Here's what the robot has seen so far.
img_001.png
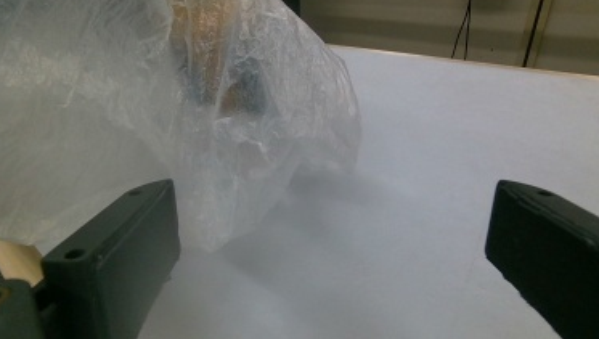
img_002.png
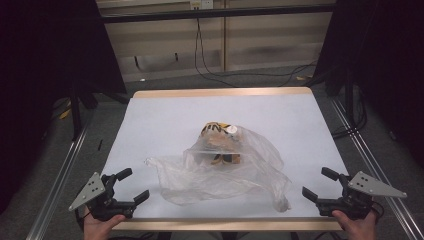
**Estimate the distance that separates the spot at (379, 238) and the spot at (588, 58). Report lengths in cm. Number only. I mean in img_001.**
150

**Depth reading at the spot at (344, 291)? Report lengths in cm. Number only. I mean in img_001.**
21

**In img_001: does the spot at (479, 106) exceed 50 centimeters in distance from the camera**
no

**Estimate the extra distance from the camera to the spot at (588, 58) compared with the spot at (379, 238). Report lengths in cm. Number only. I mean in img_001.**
103

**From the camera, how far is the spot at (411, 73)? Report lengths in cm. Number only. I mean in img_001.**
47

